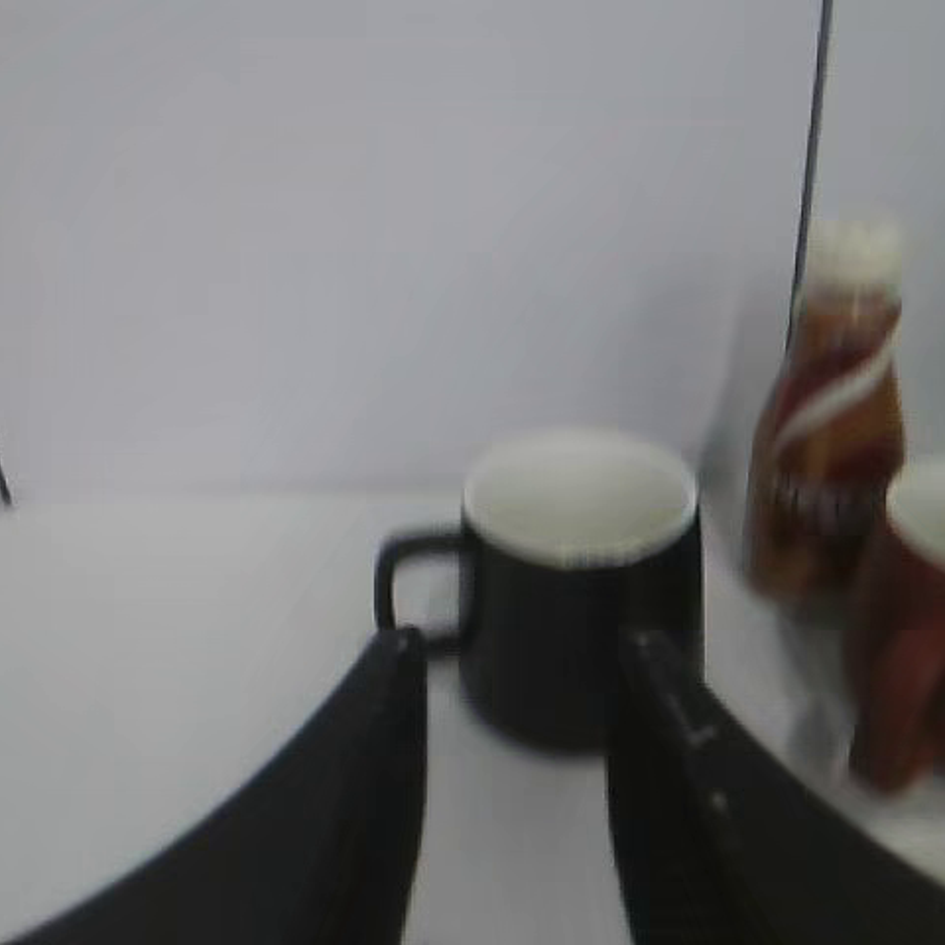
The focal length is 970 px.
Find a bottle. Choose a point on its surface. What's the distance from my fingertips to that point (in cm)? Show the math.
Where the fingertips would meet: at (514, 726), depth ~ 12.0 cm
Bottle: at (827, 451), depth ~ 36.2 cm
Forward = object depth - fingertip depth = 36.2 - 12.0 = 24.2 cm
Right of the fingertips ~ 12.2 cm
Down from the fingertips ~ -3.1 cm
Total distance = sqrt(forward**2 + right**2 + down**2) = sqrt(24.2**2 + 12.2**2 + (-3.1)**2) = 27.3 cm
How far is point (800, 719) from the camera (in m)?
0.346
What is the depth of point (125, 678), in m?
0.377
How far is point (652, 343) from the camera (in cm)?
45.6
